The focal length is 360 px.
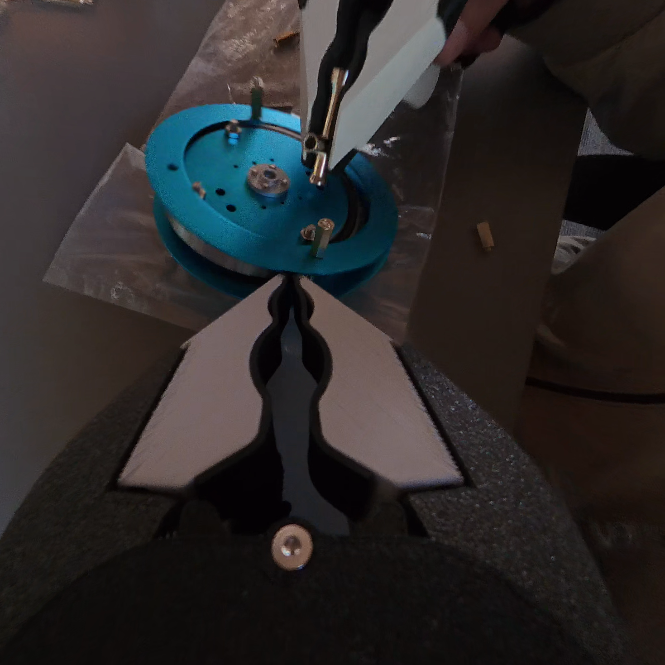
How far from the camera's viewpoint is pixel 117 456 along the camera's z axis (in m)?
0.065

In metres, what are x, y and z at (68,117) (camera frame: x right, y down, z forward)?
(-0.157, -0.127, 0.192)

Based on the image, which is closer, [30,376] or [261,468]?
[261,468]

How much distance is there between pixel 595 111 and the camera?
272 mm

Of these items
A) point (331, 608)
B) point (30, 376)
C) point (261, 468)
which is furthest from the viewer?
point (30, 376)

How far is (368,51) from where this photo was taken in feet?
0.457

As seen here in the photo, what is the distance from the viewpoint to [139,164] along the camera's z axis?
19.1cm

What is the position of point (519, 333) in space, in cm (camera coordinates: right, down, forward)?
(9.3, 0.0, 19.8)

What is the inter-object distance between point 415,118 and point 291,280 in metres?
0.169

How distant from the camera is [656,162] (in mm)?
348

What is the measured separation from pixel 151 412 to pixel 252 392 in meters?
0.021

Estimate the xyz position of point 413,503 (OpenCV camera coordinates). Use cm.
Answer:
(1.3, 2.8, 6.5)

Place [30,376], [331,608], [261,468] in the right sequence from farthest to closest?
[30,376], [261,468], [331,608]

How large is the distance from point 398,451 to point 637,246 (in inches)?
9.83

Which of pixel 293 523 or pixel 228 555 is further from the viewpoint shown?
pixel 293 523

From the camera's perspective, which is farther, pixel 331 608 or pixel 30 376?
pixel 30 376

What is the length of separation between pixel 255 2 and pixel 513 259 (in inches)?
9.88

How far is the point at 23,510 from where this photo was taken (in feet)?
0.193

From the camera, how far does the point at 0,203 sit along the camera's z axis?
0.562 feet

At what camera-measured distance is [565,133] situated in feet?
0.812

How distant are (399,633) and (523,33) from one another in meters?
0.299

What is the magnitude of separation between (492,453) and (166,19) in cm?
31.7

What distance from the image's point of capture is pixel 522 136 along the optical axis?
24.1cm
